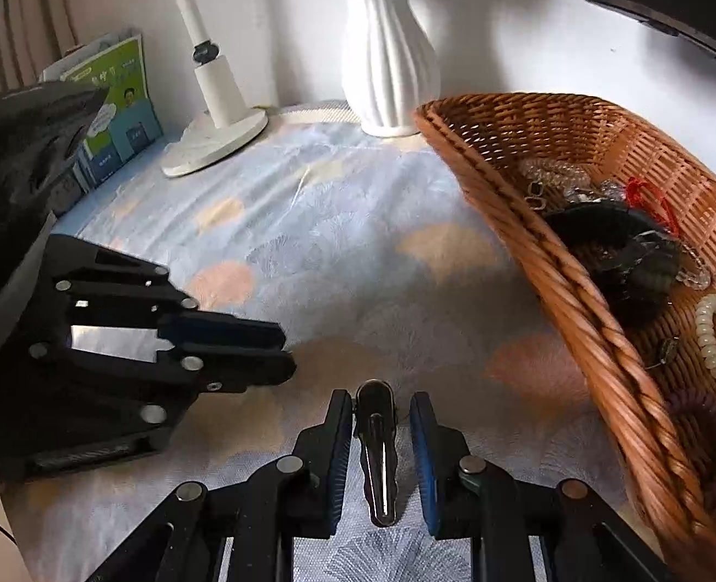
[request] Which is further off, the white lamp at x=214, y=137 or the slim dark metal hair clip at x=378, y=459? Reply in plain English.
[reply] In this photo, of the white lamp at x=214, y=137 and the slim dark metal hair clip at x=378, y=459, the more distant one is the white lamp.
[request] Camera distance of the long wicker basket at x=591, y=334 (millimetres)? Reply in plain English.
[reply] The long wicker basket at x=591, y=334 has a depth from the camera of 73 mm.
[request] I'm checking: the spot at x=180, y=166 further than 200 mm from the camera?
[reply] yes
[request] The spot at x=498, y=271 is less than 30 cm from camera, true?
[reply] yes
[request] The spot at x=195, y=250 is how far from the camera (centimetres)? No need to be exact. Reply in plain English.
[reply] The z-distance from the camera to the spot at x=195, y=250 is 24 cm.
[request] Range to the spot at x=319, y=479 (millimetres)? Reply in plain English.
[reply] The depth of the spot at x=319, y=479 is 74 mm.
